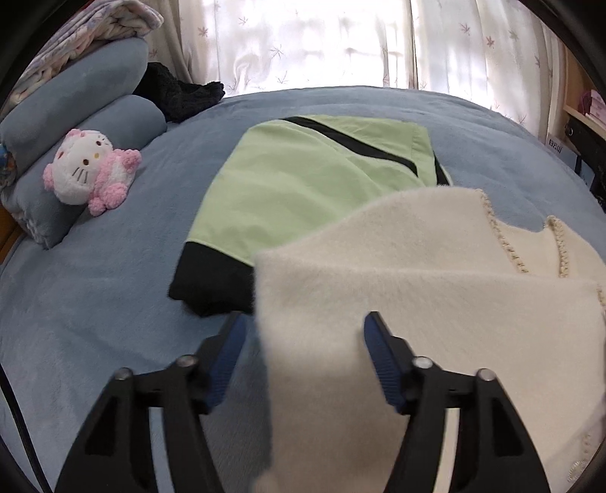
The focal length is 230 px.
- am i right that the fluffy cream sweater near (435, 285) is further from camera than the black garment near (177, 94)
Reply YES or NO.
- NO
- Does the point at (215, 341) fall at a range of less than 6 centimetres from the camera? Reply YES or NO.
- NO
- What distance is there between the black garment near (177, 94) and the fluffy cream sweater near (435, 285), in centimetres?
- 100.9 centimetres
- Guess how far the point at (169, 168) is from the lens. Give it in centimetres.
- 38.5 centimetres
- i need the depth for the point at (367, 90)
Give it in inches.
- 28.0 inches
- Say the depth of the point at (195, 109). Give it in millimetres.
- 690 millimetres
